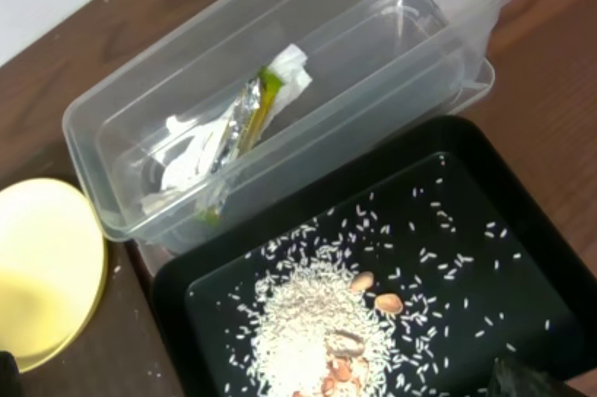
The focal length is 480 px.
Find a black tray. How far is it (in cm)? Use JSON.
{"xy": [542, 289], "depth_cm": 31.3}
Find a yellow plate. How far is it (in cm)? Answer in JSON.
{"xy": [27, 260], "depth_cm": 45.9}
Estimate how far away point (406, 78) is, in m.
0.30
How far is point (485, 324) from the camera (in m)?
0.32
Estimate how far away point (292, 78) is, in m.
0.40
